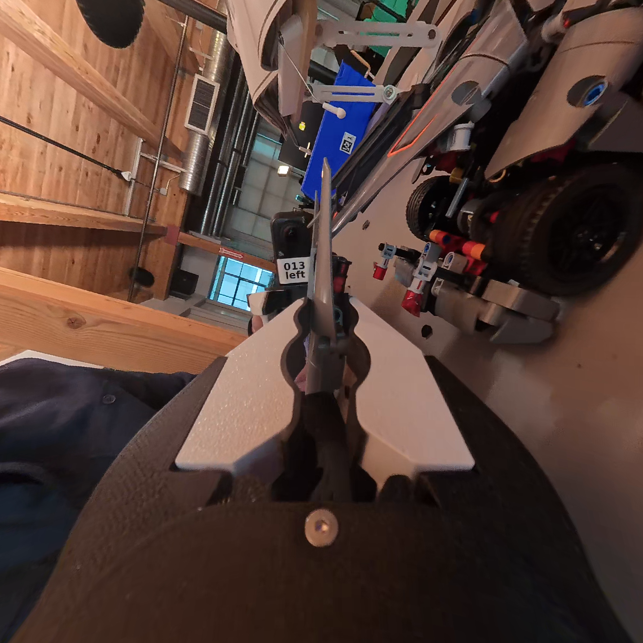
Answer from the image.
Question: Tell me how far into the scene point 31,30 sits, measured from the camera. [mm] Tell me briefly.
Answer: The z-distance from the camera to point 31,30 is 2028 mm.

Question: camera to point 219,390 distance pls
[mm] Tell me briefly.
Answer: From where the picture was taken, point 219,390 is about 81 mm away.

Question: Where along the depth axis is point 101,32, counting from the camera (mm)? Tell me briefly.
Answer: Looking through the camera, point 101,32 is about 1015 mm away.

